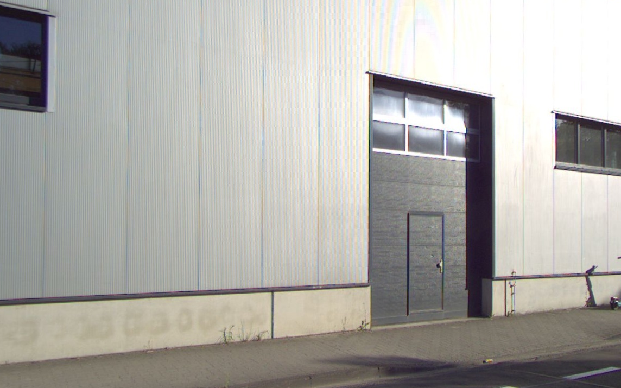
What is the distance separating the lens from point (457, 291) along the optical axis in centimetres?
1053

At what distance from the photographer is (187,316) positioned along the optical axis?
24.4 ft

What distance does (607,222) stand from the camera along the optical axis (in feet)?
42.0

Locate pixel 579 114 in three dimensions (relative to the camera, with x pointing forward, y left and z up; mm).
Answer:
(12678, -6302, 1769)

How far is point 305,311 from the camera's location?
27.8 feet

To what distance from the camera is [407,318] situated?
9.77m

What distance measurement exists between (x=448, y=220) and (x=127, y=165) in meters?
6.18

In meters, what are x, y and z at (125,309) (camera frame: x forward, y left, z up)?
(7.03, 2.47, -1.47)

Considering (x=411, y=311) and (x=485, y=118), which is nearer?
(x=411, y=311)

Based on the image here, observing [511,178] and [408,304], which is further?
[511,178]

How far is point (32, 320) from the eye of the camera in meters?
6.47

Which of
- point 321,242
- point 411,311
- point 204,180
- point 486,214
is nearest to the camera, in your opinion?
point 204,180

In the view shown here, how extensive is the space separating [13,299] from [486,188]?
8470mm

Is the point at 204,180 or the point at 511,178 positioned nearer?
the point at 204,180

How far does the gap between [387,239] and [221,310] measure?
3.47 meters

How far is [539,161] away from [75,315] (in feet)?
31.3

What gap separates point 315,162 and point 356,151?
32.8 inches

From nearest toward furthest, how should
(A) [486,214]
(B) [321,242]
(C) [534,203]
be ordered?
1. (B) [321,242]
2. (A) [486,214]
3. (C) [534,203]

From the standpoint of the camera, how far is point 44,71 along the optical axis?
22.3 ft

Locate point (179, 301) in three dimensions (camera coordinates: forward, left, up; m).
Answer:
(7.45, 1.84, -1.46)

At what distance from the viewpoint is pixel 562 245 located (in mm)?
11883

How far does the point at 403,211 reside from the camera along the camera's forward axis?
9977mm

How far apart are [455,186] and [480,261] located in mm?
1555
